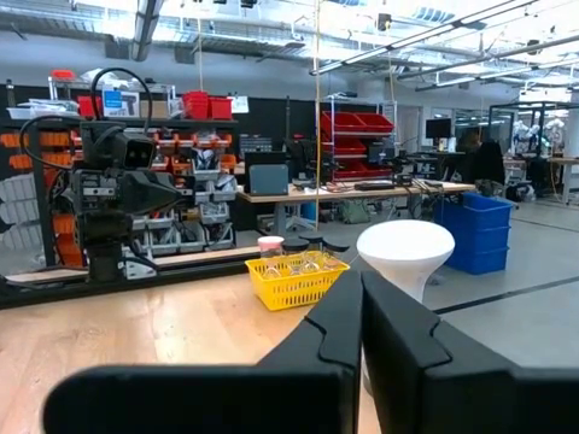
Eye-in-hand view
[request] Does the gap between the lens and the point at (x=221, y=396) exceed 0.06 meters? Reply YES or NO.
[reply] NO
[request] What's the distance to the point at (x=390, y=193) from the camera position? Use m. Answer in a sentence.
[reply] In this image, the depth of the point at (x=390, y=193) is roughly 2.65 meters.
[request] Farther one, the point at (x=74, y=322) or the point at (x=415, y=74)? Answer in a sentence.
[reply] Of the point at (x=74, y=322) and the point at (x=415, y=74), the one farther from the camera is the point at (x=415, y=74).
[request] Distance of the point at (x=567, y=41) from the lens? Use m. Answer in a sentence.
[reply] The estimated depth of the point at (x=567, y=41) from the camera is 4.62 meters.
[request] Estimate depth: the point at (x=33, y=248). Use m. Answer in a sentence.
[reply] The z-distance from the camera to the point at (x=33, y=248) is 2.48 meters.
